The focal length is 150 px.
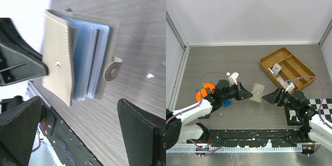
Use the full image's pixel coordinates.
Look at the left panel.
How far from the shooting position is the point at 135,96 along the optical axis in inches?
9.94

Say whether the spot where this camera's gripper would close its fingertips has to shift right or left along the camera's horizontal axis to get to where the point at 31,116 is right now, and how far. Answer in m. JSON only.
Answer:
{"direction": "left", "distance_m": 0.038}

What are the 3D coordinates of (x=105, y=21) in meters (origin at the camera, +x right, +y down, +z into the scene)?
(0.025, -0.068, 0.164)

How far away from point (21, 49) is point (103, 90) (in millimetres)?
131

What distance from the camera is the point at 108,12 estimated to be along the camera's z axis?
335 millimetres

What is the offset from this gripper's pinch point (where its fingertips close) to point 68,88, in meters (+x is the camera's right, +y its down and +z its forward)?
(-0.013, -0.010, 0.027)

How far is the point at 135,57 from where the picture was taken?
0.856 ft

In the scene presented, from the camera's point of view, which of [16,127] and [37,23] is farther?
[37,23]

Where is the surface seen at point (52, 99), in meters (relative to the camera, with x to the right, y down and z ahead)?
(-0.109, 0.060, 0.532)

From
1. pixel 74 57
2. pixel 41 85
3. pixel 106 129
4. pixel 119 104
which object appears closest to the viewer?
pixel 119 104

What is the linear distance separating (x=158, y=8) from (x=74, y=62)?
17.4 cm

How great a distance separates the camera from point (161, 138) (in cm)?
6.9

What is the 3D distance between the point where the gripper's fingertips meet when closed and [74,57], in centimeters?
4.9

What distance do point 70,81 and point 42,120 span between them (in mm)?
419

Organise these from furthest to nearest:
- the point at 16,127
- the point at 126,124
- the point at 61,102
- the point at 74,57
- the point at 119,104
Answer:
the point at 61,102 → the point at 74,57 → the point at 119,104 → the point at 126,124 → the point at 16,127

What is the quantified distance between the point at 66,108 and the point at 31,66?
25.1 centimetres

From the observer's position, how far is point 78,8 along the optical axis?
45.3 cm

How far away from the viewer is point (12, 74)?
23.3cm

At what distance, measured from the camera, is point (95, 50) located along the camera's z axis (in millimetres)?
165

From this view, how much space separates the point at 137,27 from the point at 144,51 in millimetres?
49

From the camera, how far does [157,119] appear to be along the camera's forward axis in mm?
91

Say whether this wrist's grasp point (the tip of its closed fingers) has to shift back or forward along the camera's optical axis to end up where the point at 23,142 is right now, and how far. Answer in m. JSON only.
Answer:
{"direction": "back", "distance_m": 0.045}

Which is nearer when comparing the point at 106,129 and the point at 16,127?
the point at 16,127

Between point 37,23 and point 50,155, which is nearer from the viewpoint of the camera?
point 50,155

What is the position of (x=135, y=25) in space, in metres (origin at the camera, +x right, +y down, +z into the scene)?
(0.094, -0.104, 0.269)

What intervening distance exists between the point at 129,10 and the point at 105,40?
168mm

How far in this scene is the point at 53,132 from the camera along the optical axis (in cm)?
48.9
